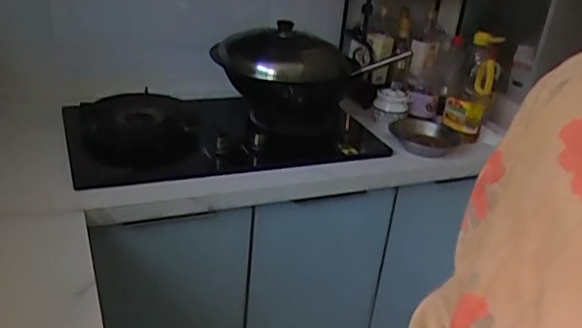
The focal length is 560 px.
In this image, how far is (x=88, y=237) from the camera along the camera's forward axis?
1117 mm

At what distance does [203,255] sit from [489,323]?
108.5 cm

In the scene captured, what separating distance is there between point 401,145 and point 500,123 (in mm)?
384

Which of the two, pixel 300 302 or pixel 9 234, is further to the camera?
pixel 300 302

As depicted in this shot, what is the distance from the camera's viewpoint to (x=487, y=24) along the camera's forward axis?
1.608 metres

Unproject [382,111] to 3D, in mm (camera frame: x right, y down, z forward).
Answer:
(254, -146, 1571)

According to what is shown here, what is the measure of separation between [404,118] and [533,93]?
129.6cm

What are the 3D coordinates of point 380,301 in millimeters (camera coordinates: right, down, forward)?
(265, 408, 1675)

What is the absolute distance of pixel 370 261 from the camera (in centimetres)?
155.9

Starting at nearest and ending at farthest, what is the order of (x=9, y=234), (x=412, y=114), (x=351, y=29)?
(x=9, y=234)
(x=412, y=114)
(x=351, y=29)

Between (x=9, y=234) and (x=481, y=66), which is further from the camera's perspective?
(x=481, y=66)

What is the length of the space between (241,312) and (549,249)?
1289mm

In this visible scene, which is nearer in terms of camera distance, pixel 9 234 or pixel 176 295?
pixel 9 234

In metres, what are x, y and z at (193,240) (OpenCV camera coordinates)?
(-0.218, 0.171, 1.264)

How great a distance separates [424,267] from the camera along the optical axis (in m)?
1.717

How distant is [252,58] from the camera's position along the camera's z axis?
1360 mm

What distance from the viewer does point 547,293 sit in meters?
0.240

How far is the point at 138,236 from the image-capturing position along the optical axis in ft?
3.896

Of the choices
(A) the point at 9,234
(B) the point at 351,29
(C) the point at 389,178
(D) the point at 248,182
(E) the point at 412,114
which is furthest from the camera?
(B) the point at 351,29

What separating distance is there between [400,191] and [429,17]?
0.635 metres

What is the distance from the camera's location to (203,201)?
120.0cm

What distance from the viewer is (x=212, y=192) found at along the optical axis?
1.206 m

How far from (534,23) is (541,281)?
62.25 inches
